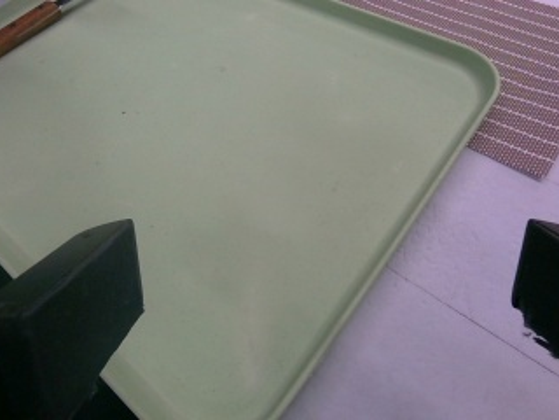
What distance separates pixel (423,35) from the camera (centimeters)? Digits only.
24.6
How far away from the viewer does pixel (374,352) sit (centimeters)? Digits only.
16.6
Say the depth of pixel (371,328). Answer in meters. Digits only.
0.171
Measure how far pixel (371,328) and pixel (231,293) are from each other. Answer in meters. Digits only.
0.068
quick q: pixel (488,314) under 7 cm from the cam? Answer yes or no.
No
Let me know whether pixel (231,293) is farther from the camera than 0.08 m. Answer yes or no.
Yes
